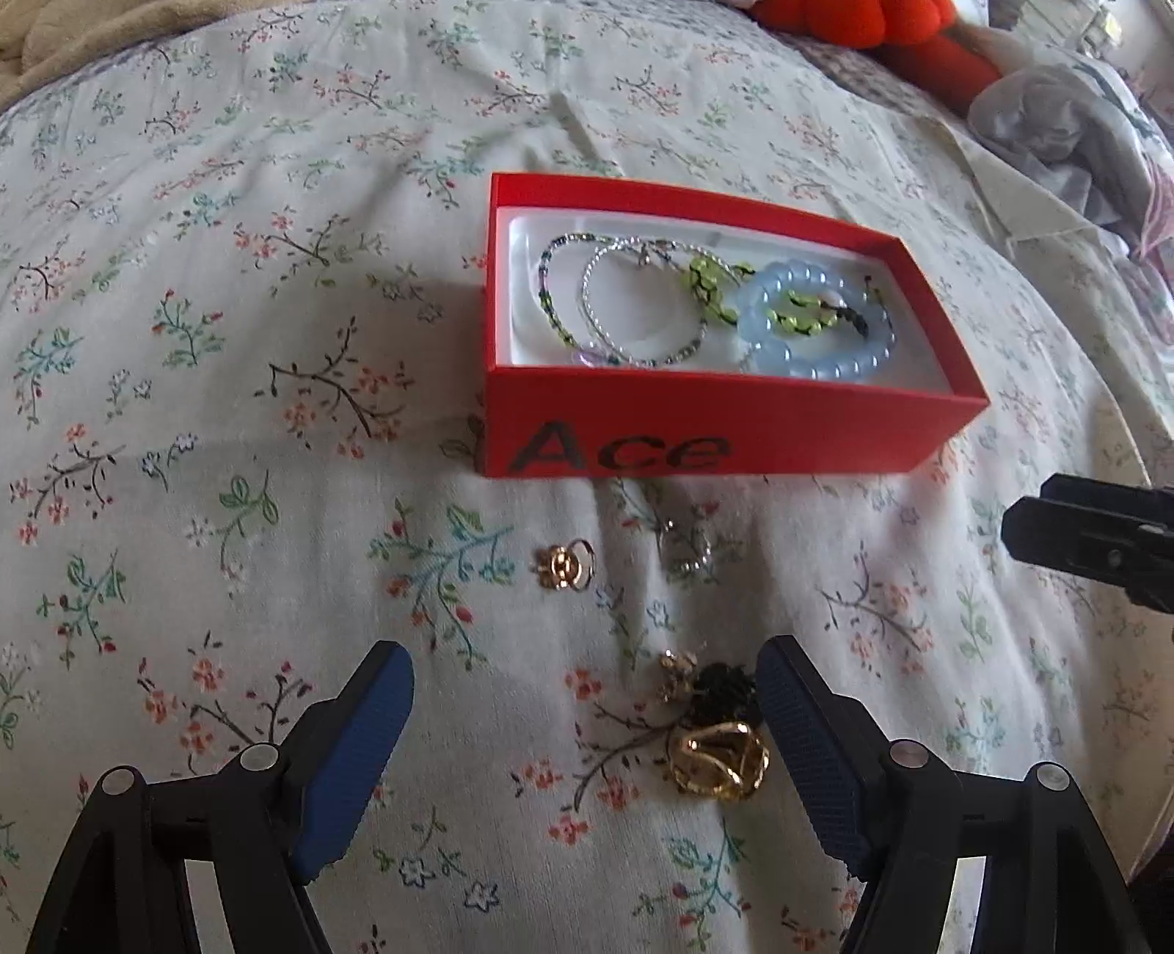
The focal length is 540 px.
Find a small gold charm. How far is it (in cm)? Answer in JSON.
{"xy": [560, 568], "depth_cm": 16.9}
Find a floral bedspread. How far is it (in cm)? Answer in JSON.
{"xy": [242, 216], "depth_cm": 19.9}
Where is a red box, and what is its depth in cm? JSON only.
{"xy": [552, 419], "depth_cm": 14.7}
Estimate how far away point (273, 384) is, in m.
0.17
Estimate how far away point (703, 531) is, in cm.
18.3
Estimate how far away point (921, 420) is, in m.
0.17
